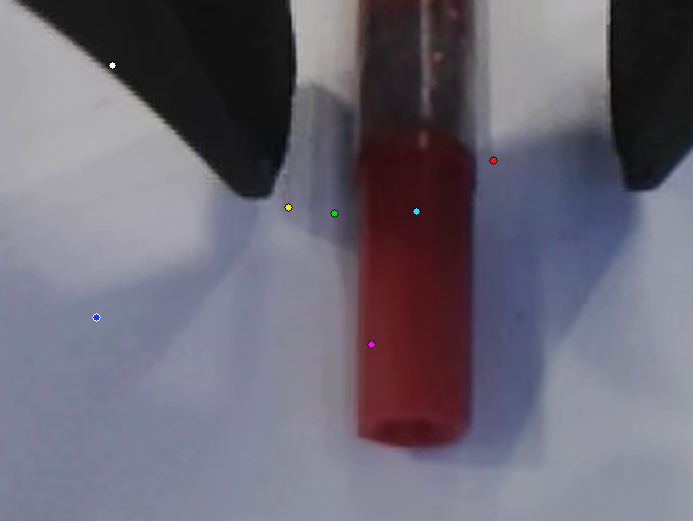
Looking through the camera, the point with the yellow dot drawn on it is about 12.4 centimeters away.
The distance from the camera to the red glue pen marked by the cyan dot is 11.1 centimeters.
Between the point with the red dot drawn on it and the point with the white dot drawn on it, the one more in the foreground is the point with the white dot drawn on it.
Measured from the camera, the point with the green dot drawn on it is 12.3 centimeters away.
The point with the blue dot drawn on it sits 12.0 centimeters from the camera.
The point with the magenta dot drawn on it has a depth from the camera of 10.7 centimeters.
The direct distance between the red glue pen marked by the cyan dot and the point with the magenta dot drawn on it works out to 1.5 centimeters.
